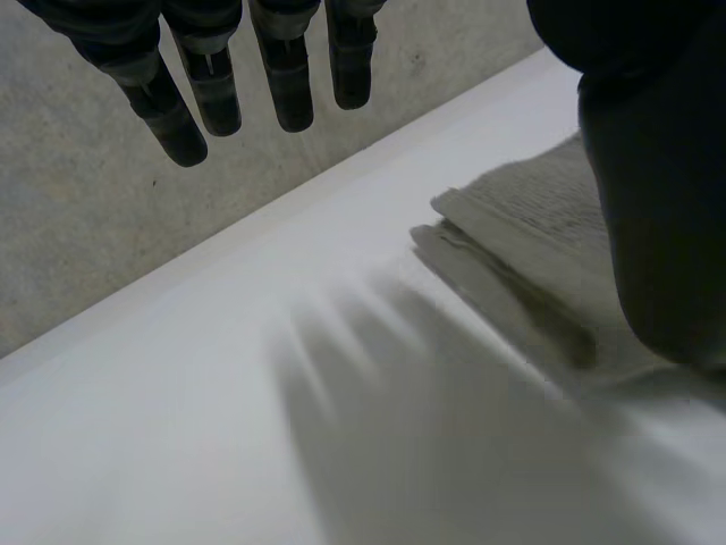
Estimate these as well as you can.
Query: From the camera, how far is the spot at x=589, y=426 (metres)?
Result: 0.227 m
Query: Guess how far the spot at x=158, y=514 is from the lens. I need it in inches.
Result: 11.2 in
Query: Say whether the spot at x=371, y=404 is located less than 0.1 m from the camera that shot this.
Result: no
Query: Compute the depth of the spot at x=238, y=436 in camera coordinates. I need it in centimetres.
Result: 31.2 cm
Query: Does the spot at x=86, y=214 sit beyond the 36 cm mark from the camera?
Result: yes
